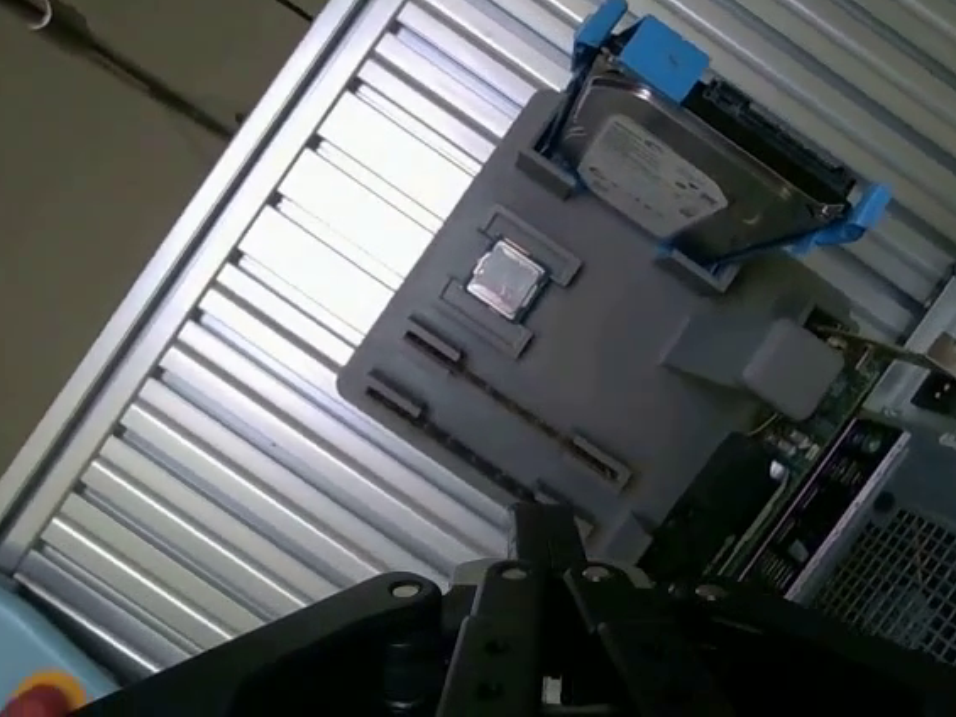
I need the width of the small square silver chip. 3.4 cm.
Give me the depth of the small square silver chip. 35.8 cm.
